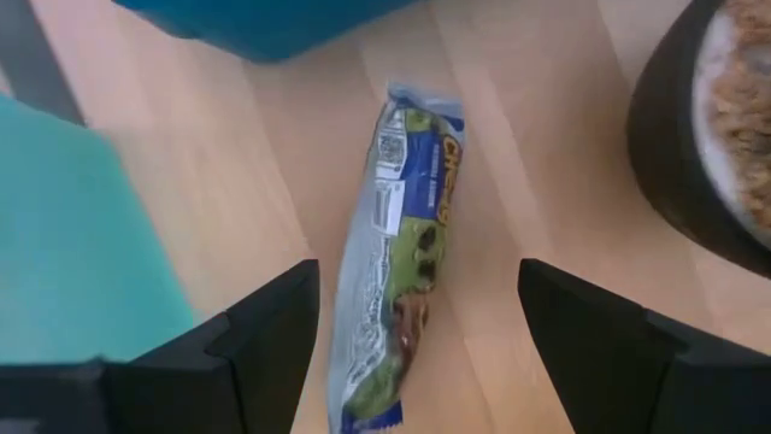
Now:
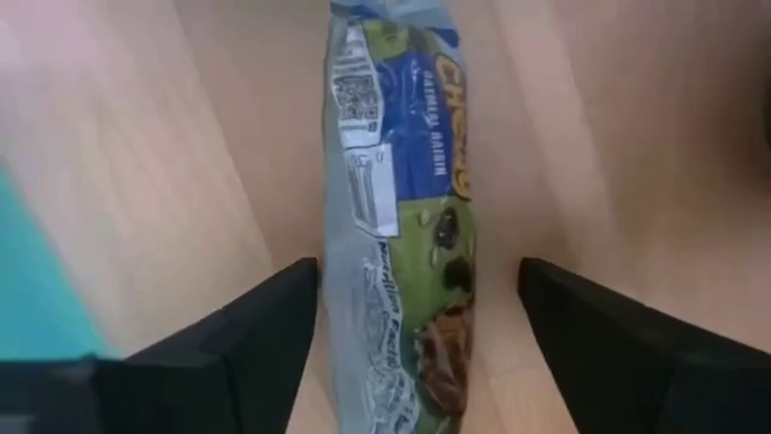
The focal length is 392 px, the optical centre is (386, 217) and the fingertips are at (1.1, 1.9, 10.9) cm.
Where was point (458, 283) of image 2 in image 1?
[427, 275]
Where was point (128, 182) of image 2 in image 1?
[214, 198]
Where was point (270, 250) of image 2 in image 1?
[305, 235]
